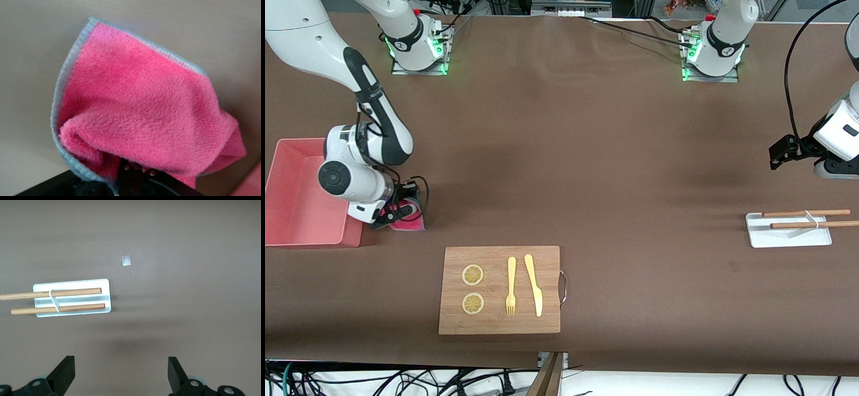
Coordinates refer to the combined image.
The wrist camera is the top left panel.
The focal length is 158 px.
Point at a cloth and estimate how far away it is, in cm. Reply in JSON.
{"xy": [143, 122], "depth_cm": 11.0}
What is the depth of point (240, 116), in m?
0.139
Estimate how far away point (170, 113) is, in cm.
11.9
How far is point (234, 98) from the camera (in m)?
0.134
